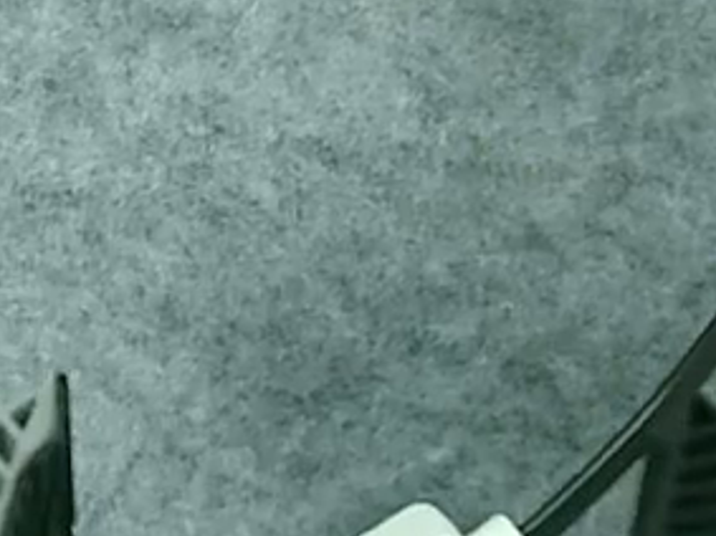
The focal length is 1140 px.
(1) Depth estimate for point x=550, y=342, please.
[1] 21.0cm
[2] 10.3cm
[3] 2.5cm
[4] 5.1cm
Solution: 1
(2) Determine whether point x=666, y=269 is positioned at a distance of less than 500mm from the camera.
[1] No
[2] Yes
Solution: 2
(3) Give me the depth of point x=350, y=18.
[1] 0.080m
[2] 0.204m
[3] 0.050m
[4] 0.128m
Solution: 2
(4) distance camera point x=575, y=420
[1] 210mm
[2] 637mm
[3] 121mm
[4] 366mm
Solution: 1
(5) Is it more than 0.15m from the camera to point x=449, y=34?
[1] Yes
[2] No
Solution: 1
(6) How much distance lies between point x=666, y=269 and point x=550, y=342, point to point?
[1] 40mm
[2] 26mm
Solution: 2
